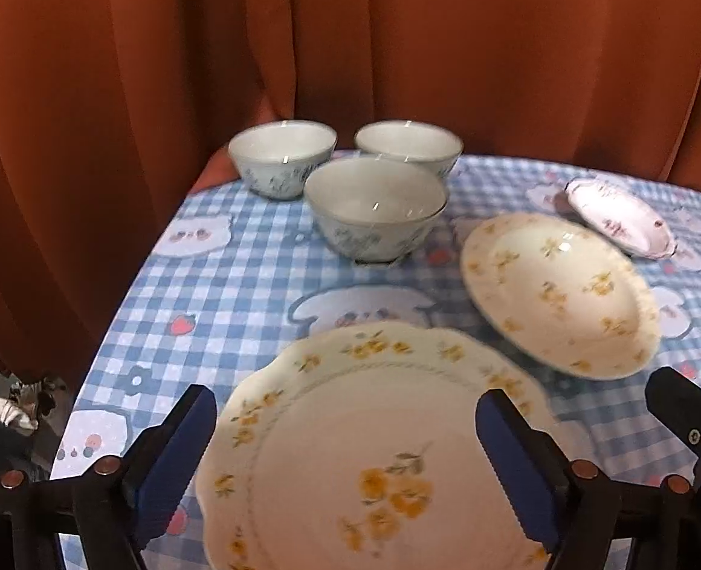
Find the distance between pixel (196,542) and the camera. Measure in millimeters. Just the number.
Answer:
167
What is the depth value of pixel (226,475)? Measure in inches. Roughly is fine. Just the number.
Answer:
7
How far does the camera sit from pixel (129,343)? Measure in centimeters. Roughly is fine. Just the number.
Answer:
27
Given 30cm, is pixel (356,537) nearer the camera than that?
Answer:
yes
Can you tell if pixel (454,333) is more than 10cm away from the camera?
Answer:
yes
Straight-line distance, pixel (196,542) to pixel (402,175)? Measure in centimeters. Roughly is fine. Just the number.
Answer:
34
